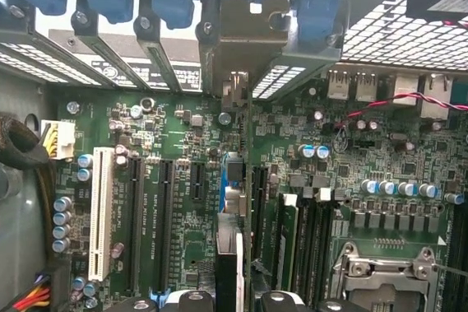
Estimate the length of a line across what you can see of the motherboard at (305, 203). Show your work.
True span: about 27.3 cm
Opposite edges: (57, 190), (453, 211)
Span in pixels = sqrt((453 - 57)^2 + (211 - 190)^2) = 397 px
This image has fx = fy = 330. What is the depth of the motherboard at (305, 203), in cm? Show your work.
Depth = focal length * true span / span in pixels = 330 * 27.3 / 397 = 22.7 cm
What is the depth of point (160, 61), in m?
0.134
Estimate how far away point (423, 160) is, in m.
0.220
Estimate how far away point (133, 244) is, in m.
0.217
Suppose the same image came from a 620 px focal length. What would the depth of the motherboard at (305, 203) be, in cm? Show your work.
Depth = focal length * true span / span in pixels = 620 * 27.3 / 397 = 42.6 cm
